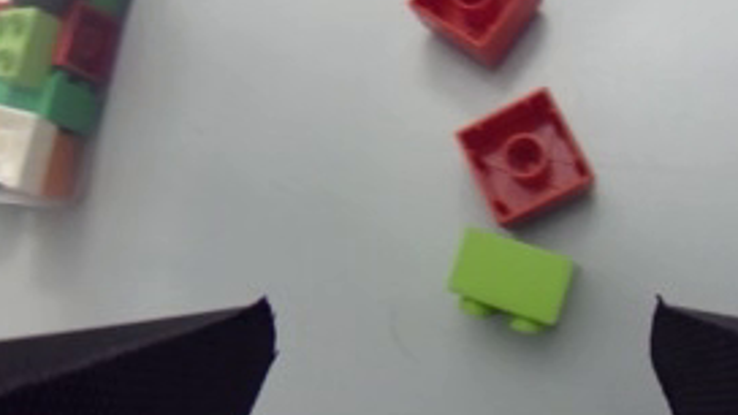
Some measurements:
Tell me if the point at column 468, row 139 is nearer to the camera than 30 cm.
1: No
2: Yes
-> 2
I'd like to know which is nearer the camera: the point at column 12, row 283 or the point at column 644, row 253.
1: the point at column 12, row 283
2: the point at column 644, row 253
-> 2
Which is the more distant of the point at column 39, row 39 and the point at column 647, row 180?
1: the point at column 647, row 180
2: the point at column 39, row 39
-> 2
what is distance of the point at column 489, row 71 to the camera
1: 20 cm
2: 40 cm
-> 1
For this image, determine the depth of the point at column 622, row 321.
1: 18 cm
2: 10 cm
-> 1
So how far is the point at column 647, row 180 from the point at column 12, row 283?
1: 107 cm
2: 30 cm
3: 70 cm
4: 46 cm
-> 2
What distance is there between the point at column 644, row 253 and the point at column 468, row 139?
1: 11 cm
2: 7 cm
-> 2
